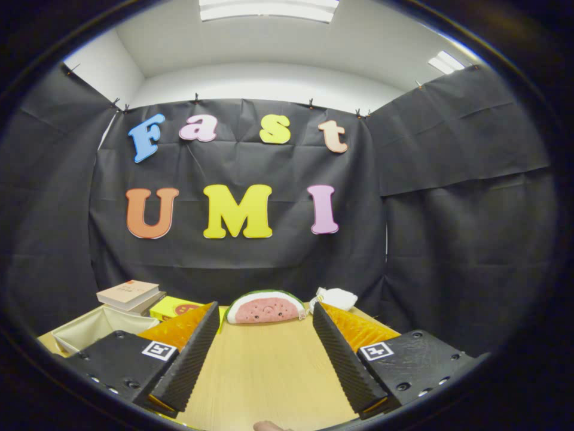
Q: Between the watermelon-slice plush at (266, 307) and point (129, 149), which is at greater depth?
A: Point (129, 149) is further.
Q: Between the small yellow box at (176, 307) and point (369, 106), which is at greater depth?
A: Point (369, 106) is further.
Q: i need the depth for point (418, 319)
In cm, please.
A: 66.2 centimetres or so.
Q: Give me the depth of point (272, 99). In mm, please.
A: Its depth is about 1074 millimetres.
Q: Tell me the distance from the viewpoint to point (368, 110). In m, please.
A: That's 1.172 metres.
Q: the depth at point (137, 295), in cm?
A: About 48.0 centimetres.
